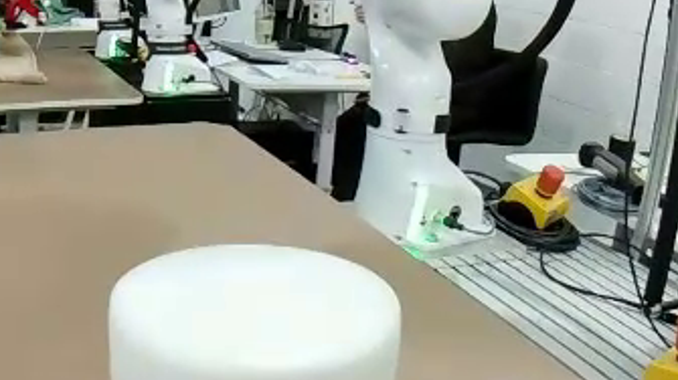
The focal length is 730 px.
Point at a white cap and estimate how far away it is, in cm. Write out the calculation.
Pixel: (231, 338)
Edge pixels: (110, 340), (397, 340)
Size in the image = 397 - 110 = 287 px
Real size ≈ 4.6 cm
Distance from the camera = focal length × real size / size in the image = 730 × 4.6 / 287 = 11.7 cm
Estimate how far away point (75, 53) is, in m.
2.687
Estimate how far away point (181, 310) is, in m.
0.116
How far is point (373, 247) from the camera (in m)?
0.631
